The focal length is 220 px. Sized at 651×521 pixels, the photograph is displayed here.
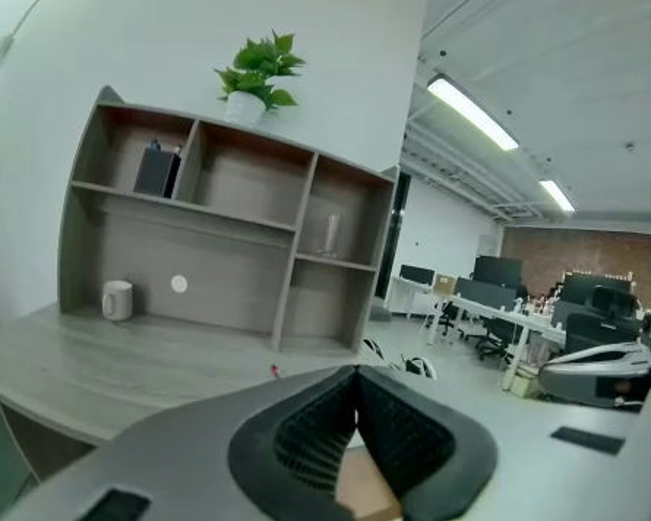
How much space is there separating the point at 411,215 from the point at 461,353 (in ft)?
8.033

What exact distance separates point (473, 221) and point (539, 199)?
1.449 m

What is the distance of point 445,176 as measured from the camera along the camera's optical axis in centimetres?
345.9

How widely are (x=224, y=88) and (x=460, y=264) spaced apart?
15.905ft

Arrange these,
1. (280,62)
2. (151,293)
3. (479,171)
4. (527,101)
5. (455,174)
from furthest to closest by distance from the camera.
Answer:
(455,174)
(479,171)
(527,101)
(151,293)
(280,62)

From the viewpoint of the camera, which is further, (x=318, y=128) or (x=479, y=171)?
(x=479, y=171)

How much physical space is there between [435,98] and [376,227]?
209.4 centimetres

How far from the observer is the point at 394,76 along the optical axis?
2.278 feet

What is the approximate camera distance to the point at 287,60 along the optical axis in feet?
1.469

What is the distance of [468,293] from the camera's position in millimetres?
2260

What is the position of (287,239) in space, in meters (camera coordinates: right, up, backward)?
(-0.115, 0.063, -0.660)

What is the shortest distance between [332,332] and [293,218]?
407 mm

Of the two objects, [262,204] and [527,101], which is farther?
[527,101]

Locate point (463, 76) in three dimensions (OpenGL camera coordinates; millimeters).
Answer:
(1212, 1725, -1433)

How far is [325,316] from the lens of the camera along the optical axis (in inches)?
28.84

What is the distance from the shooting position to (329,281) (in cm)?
72.2

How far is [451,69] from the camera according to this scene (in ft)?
4.621

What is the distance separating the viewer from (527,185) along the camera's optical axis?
106.79 inches

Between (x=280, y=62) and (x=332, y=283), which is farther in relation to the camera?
(x=332, y=283)

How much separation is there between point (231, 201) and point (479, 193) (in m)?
4.710

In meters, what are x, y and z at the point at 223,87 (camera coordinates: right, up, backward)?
(-0.322, 0.515, -0.542)

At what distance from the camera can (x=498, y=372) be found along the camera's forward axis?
1.973m

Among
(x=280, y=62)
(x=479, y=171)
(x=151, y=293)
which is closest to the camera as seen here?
(x=280, y=62)
